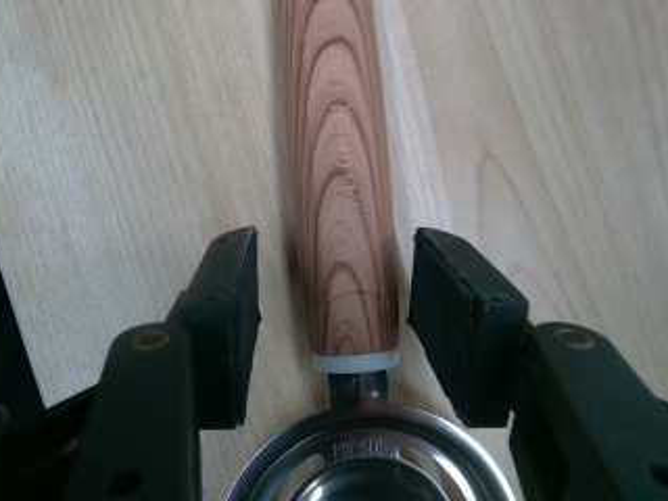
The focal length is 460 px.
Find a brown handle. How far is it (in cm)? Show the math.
Pixel: (330, 55)
Edges: (297, 188), (386, 180)
Size in pixels = sqrt((386 - 297)^2 + (188 - 180)^2) = 89 px
Physical size ≈ 2.0 cm
Depth = focal length * physical size / size in pixels = 460 * 2.0 / 89 = 10.3 cm
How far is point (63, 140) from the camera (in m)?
0.114
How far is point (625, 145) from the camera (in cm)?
12.0
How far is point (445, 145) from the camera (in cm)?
11.8
